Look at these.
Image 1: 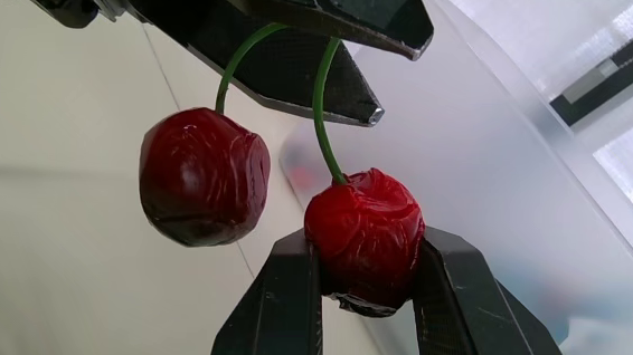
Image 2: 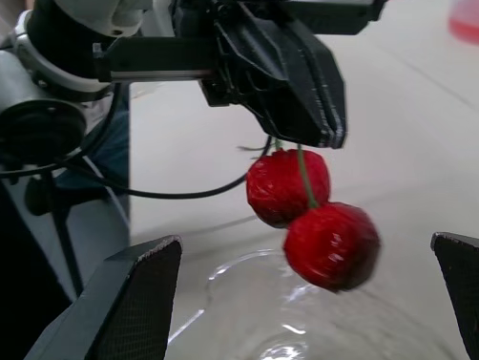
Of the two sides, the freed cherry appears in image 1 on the left.
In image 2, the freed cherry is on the right.
